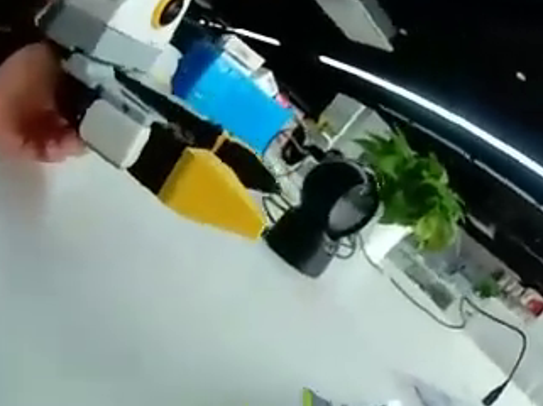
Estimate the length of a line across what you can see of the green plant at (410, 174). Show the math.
Real span ≈ 31.5 cm
Endpoints: (398, 132), (433, 249)
Apparent span = sqrt((433 - 398)^2 + (249 - 132)^2) = 122 px
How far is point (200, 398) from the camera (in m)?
0.144
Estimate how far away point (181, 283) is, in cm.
21.2
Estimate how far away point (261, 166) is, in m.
0.226
